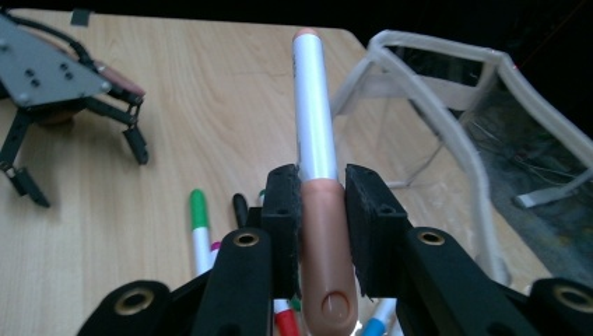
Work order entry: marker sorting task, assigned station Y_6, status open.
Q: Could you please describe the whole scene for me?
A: A black gripper holds up a brown-capped white marker over a light wooden-looking table, with more colourful markers lying below it. To the right is a clear container or bag with pale edging, and at the upper left is part of another robotic device with dark jointed fingers. The background beyond the table is dark.
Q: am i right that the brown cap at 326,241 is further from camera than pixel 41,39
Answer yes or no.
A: no
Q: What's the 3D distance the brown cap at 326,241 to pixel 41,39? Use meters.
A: 0.276 m or so.
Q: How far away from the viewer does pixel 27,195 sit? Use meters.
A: Approximately 0.281 m.
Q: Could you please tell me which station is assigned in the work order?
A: Station Y_6
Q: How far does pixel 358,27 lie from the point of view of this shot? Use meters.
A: It's about 1.557 m away.
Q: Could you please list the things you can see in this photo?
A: I can see several markers, a clear container or bag with pale edging, a wooden-looking table, a black gripper and part of another robotic device.
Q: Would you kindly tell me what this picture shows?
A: It shows a black gripper holding a white marker with a brown cap above a wooden-looking table.
